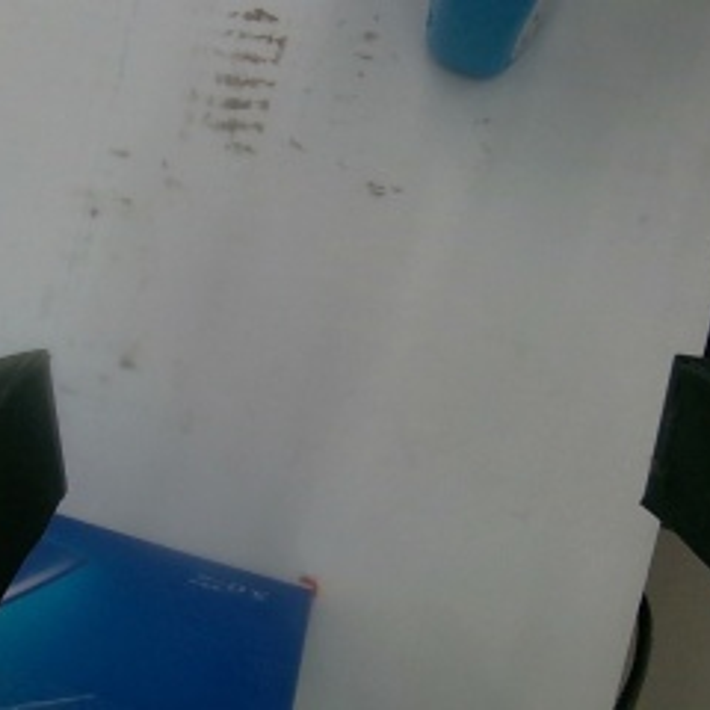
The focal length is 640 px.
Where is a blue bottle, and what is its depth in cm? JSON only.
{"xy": [465, 42], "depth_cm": 27.7}
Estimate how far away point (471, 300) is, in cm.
29.8
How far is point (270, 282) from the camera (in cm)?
30.6
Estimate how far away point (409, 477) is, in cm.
29.7
